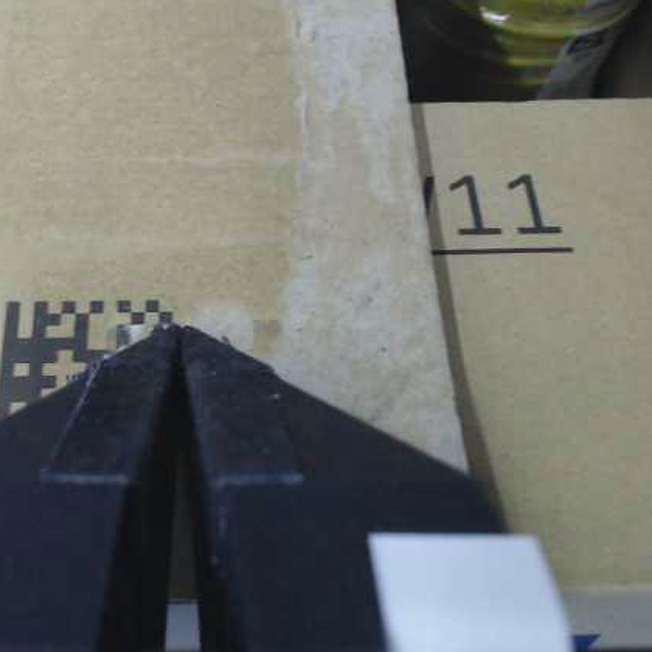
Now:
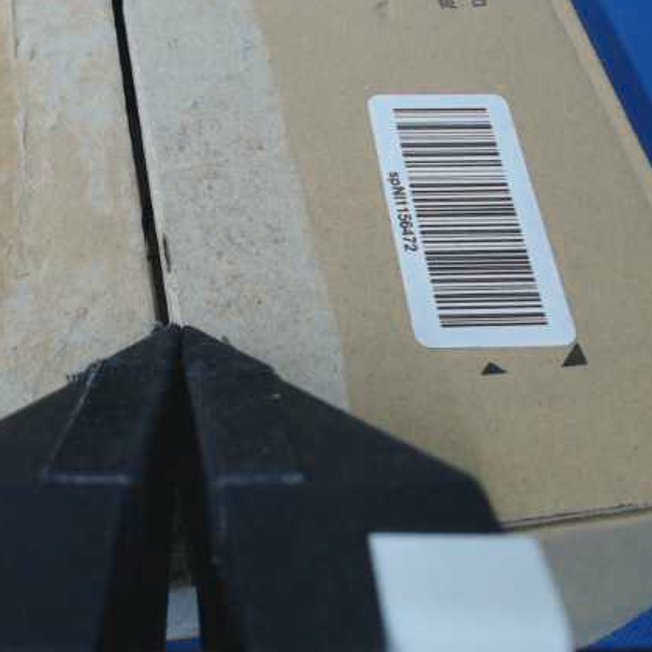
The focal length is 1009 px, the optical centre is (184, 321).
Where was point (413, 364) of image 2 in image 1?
out of view
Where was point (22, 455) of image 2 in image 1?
on the gripper
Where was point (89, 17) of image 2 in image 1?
[370, 2]
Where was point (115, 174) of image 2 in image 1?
[399, 164]
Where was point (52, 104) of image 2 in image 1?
[333, 88]
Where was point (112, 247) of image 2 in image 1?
[396, 237]
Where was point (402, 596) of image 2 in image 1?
on the gripper
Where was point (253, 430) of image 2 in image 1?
on the gripper
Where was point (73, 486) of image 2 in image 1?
on the gripper
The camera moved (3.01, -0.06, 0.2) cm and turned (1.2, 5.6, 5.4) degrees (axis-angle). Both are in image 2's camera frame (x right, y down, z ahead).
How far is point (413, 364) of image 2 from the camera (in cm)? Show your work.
In image 1: out of view, so can't triangulate
Depth ~ 16.4 cm
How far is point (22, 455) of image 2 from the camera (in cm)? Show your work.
In image 1: it moves with the camera, so can't triangulate
Depth ~ 10.6 cm
